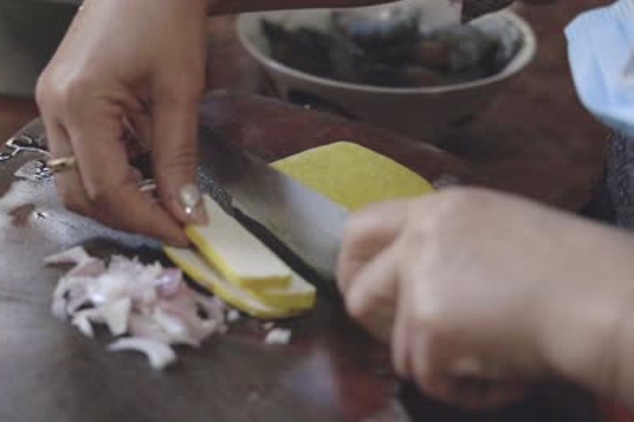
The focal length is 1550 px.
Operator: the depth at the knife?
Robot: 0.767 metres.
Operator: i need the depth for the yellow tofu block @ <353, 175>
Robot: 0.782 metres.
